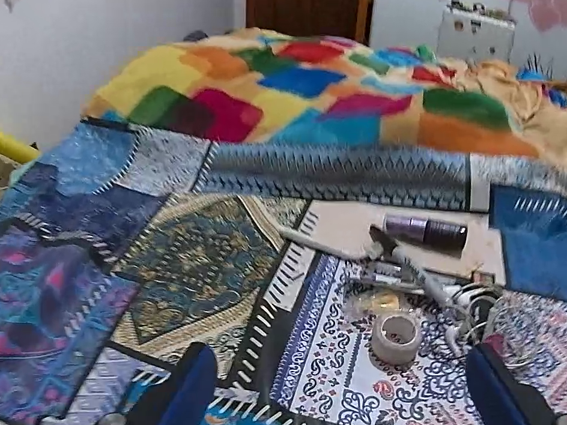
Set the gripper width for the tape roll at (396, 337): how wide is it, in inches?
1.5 in.

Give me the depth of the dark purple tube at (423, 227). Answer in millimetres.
357 mm.

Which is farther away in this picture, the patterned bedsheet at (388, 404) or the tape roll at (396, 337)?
The tape roll.

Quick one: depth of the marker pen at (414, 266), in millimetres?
323 mm.

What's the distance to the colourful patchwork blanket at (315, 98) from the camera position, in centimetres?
60.2 cm.

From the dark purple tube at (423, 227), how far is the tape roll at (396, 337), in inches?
4.9 in.

